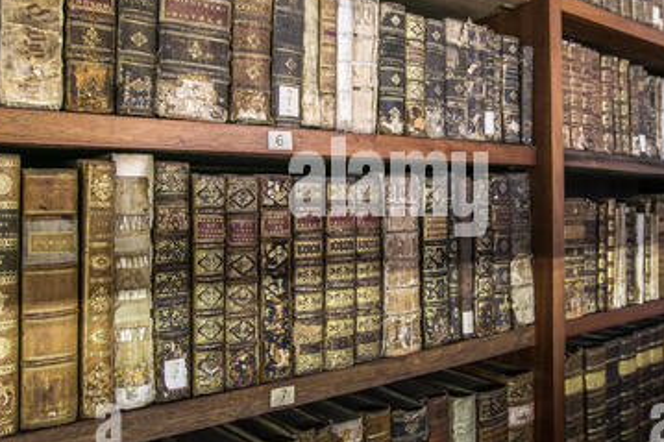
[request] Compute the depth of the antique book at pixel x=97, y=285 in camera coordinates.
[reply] The antique book at pixel x=97, y=285 appears at a camera distance of 60.7 cm.
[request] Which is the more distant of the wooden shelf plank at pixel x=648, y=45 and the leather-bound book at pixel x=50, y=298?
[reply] Of the wooden shelf plank at pixel x=648, y=45 and the leather-bound book at pixel x=50, y=298, the camera is farther from the wooden shelf plank.
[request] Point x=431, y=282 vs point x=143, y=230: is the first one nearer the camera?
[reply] No
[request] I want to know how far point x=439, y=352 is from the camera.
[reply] From where the picture was taken, point x=439, y=352 is about 80.6 cm away.
